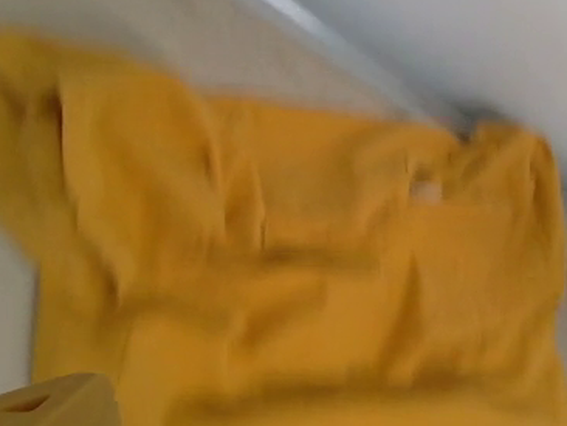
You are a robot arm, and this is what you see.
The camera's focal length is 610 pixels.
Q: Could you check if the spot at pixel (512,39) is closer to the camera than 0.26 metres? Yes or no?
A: no
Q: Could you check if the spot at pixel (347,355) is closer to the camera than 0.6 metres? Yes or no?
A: yes
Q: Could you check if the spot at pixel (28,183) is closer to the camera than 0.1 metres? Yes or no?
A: no
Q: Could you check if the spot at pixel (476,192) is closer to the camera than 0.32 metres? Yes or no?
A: no
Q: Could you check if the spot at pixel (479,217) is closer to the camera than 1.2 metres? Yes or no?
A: yes
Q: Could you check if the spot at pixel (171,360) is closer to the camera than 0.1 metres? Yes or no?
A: no
